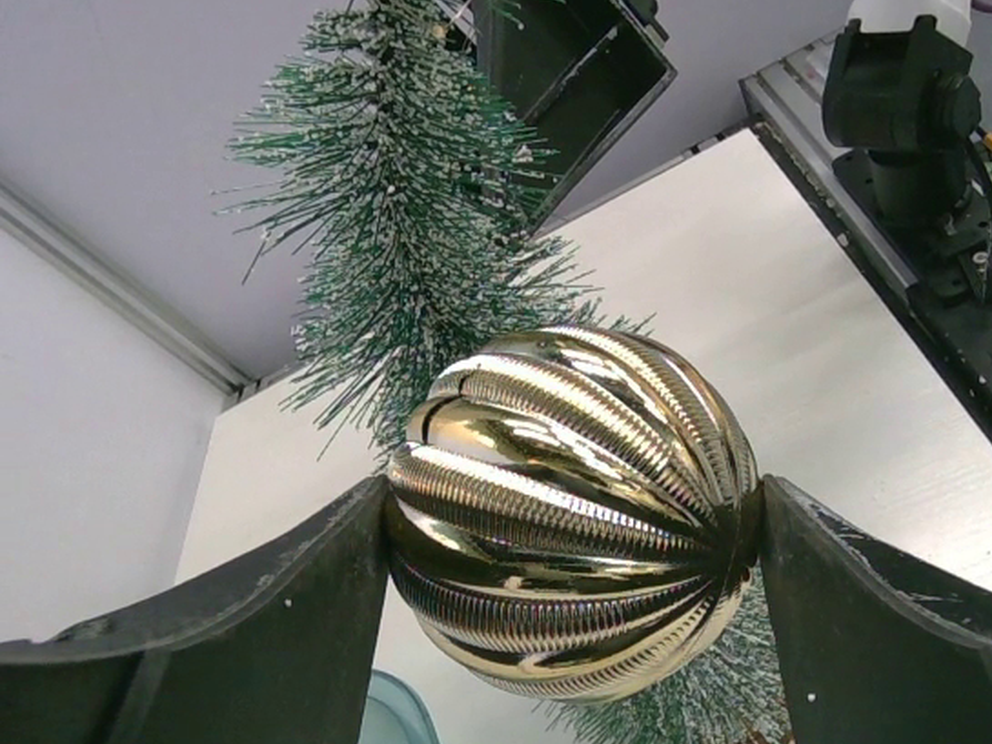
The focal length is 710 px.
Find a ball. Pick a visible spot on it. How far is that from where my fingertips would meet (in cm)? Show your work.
Where the fingertips would meet: at (579, 493), depth ~ 14.9 cm
Ball: at (572, 475), depth ~ 12.4 cm
Forward = object depth - fingertip depth = 12.4 - 14.9 = -2.5 cm
Right of the fingertips ~ -0.1 cm
Down from the fingertips ~ -0.6 cm
Distance = sqrt(forward**2 + right**2 + down**2) = sqrt((-2.5)**2 + (-0.1)**2 + (-0.6)**2) = 2.6 cm
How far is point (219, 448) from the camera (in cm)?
81.7
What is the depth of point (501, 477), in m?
0.12
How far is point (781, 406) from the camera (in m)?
0.50
